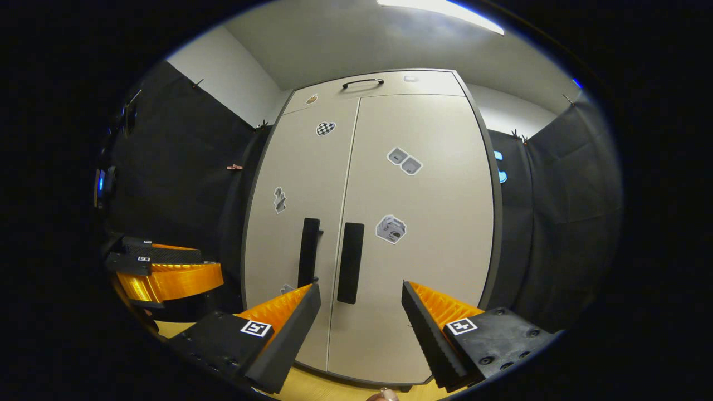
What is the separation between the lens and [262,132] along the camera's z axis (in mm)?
957

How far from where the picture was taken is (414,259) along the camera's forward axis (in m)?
0.249

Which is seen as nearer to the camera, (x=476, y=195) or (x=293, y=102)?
(x=476, y=195)

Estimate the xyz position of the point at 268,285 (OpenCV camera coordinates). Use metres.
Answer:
(-0.197, 0.201, 0.320)

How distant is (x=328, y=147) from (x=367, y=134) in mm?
84

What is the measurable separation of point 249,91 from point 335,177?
1.578 metres

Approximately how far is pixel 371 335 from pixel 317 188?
1.087 feet

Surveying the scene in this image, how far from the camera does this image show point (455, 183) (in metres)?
0.255

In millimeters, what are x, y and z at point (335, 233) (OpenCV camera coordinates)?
(-39, 56, 298)

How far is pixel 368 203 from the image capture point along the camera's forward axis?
292 millimetres

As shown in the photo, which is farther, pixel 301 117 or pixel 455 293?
pixel 301 117

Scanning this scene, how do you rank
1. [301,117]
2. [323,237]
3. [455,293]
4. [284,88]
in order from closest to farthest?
1. [455,293]
2. [323,237]
3. [301,117]
4. [284,88]

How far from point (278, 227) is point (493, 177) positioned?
16.54 inches

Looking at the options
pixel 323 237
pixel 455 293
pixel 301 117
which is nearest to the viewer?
pixel 455 293

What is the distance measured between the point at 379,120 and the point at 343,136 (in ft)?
0.272

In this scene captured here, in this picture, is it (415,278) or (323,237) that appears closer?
(415,278)

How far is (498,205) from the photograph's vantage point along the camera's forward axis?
223 millimetres

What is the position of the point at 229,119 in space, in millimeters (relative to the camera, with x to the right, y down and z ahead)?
(-765, -579, 735)

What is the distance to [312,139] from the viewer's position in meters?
0.367

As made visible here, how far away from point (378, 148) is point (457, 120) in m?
0.177

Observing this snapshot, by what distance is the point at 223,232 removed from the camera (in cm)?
73.6

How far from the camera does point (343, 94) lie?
0.385 meters

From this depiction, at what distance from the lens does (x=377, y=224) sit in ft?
0.917
